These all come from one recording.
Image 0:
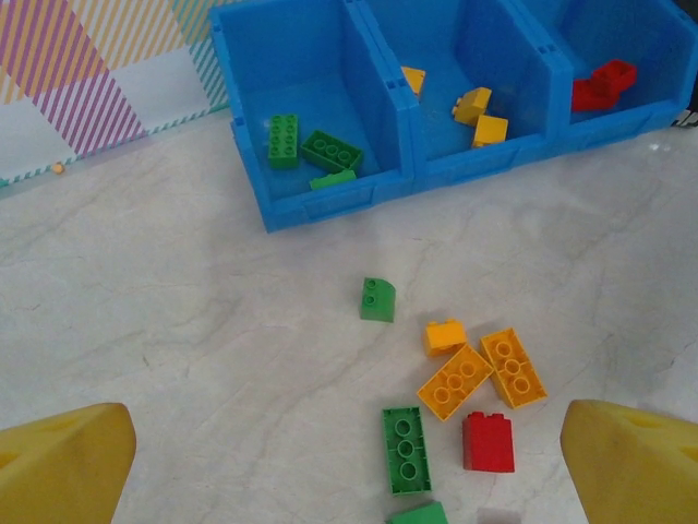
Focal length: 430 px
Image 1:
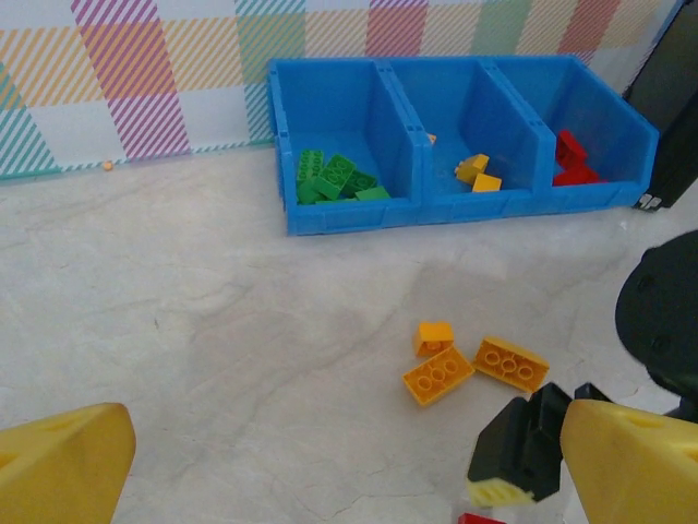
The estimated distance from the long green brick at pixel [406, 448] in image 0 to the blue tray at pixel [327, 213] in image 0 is 227mm.
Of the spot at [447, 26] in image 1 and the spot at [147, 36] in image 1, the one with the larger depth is the spot at [447, 26] in image 1.
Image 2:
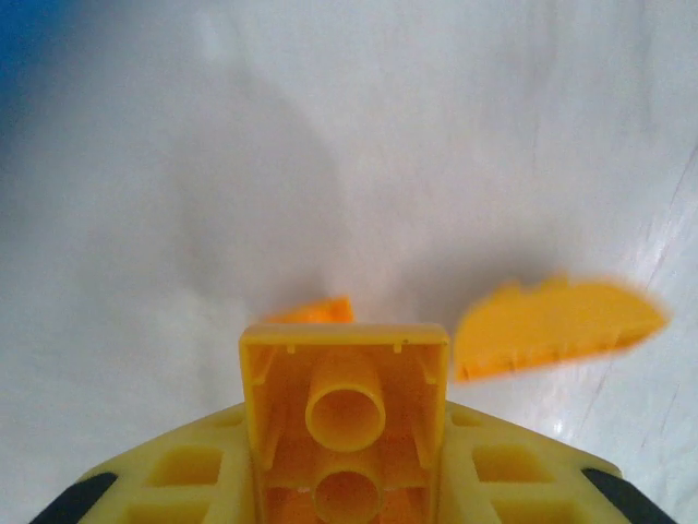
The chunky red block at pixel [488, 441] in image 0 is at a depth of 329mm.
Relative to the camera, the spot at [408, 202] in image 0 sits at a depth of 467mm.
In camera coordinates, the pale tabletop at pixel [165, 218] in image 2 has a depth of 162mm.
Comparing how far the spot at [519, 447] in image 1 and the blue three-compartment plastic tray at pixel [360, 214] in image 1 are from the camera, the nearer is the spot at [519, 447] in image 1.
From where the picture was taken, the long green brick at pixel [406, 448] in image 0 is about 342mm away.
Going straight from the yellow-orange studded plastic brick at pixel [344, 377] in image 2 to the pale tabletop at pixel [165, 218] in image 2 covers 125mm.
